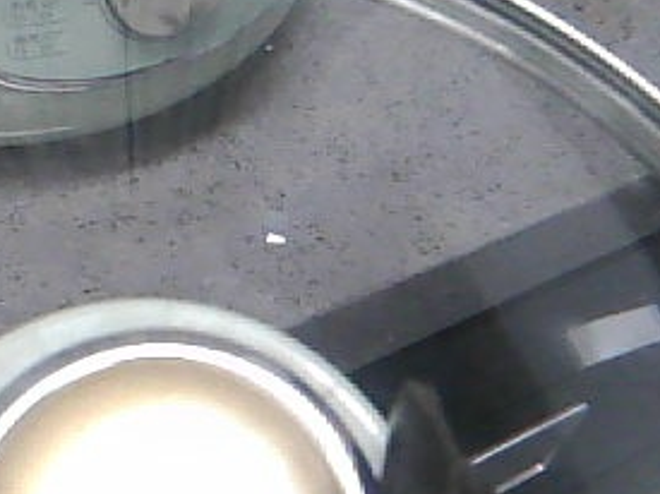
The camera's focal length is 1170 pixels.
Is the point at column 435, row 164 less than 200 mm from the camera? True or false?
false

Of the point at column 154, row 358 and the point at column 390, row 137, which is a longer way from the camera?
The point at column 390, row 137 is the more distant one.

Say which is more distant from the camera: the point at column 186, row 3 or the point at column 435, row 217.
The point at column 435, row 217 is deeper.

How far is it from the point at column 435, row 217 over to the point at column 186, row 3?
Close to 118 mm.

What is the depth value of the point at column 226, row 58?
Estimated at 386 mm.

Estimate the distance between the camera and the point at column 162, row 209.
Approximately 381 mm.

